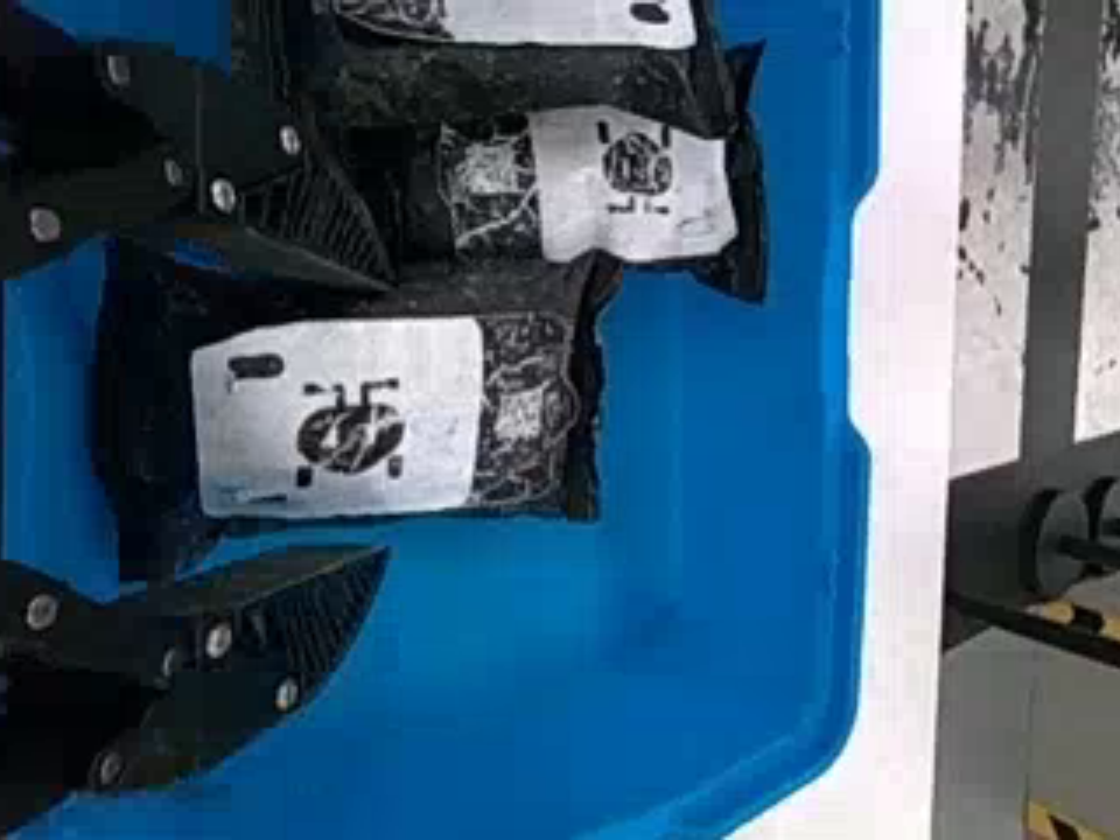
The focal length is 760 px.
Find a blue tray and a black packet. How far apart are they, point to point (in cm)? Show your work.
Blue tray: at (593, 687), depth ≈ 28.1 cm
Black packet: at (309, 407), depth ≈ 17.7 cm
Gap in the image plane ≈ 11.9 cm
Depth gap = 28.1 − 17.7 = 10.4 cm
Total distance = √(gap in the image plane² + depth gap²) = √(11.9² + 10.4²) = 15.8 cm
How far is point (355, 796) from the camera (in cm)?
22.0
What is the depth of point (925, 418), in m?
0.409
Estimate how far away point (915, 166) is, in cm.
38.0
